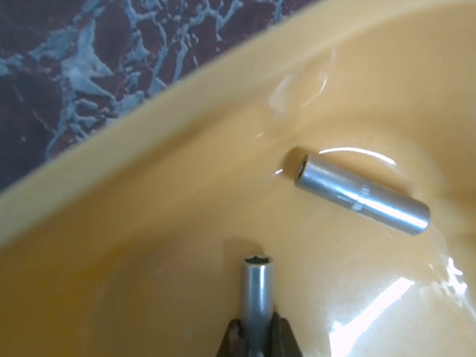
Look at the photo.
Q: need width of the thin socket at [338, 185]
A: 1.1 cm
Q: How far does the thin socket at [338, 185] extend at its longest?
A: 4.7 cm
